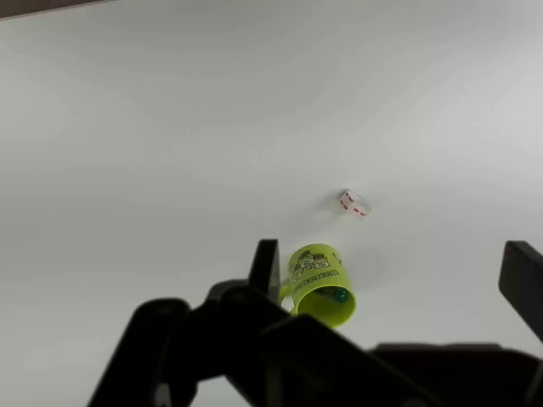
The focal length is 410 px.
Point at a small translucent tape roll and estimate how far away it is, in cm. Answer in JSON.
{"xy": [354, 204], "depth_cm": 55.7}
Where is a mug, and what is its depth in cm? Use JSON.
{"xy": [316, 284], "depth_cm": 55.1}
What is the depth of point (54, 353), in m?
0.647
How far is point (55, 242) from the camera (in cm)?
55.1
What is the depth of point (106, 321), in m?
0.633
